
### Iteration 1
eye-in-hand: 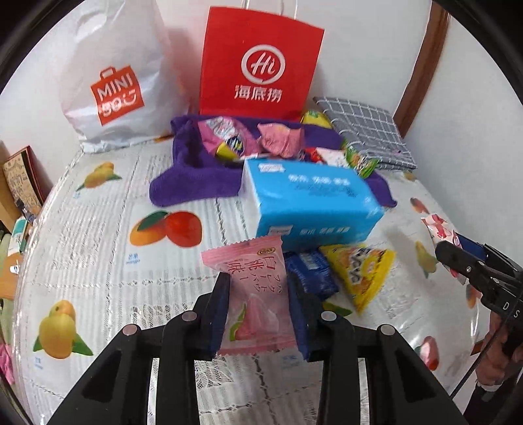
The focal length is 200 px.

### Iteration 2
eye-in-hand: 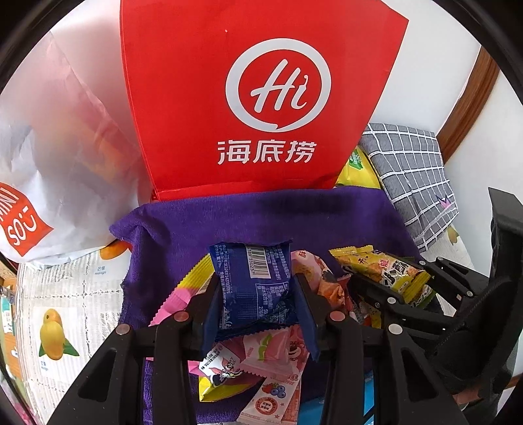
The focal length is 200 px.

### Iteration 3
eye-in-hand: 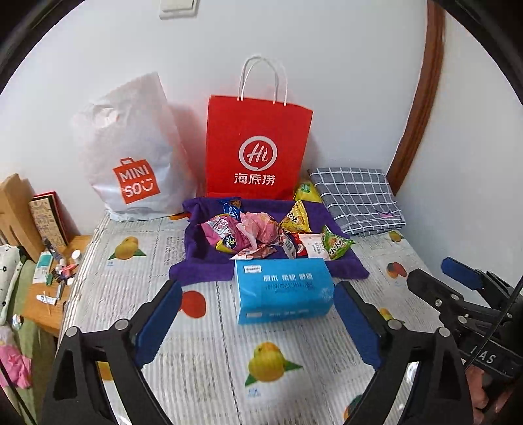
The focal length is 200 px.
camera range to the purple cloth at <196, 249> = 34.5 cm.
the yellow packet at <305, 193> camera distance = 53.8 cm.
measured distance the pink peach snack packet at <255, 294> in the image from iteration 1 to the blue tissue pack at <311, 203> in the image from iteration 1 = 10.7 cm.
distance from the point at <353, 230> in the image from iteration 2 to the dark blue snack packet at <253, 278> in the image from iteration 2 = 19.3 cm.
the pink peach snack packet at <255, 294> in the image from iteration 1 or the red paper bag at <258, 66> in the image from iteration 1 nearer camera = The pink peach snack packet.
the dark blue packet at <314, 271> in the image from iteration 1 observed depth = 17.8 cm.
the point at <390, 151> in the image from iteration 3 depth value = 60.0 cm.
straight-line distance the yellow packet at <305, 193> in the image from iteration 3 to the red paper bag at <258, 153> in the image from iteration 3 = 18.8 cm.
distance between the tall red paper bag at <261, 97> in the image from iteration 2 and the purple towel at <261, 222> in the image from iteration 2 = 13.8 cm.
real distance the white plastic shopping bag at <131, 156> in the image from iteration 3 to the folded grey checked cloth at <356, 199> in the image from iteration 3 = 60.0 cm.
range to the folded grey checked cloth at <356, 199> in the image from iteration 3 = 56.0 cm.
